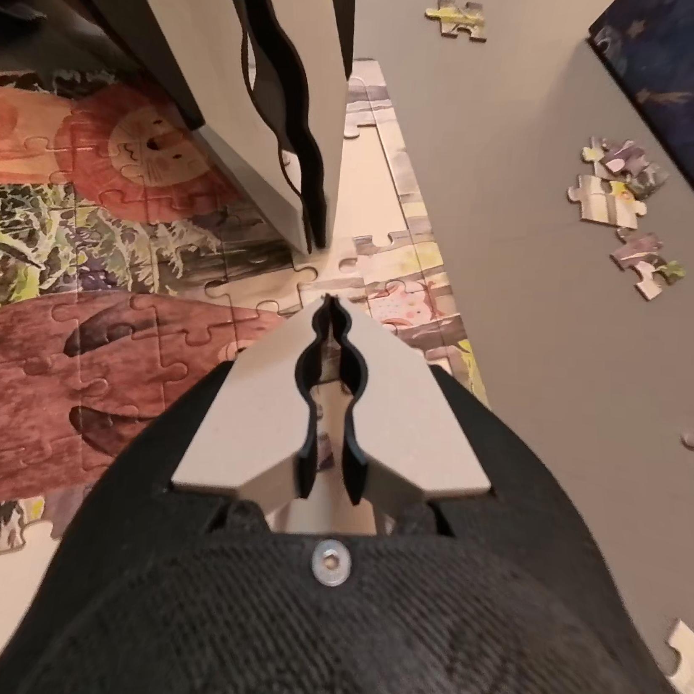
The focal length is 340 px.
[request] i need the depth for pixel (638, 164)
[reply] 20.8 cm.
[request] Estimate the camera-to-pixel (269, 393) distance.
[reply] 8.4 cm.
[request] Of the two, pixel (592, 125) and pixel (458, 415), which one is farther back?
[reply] Pixel (592, 125).
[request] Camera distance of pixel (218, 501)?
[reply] 6.2 cm.
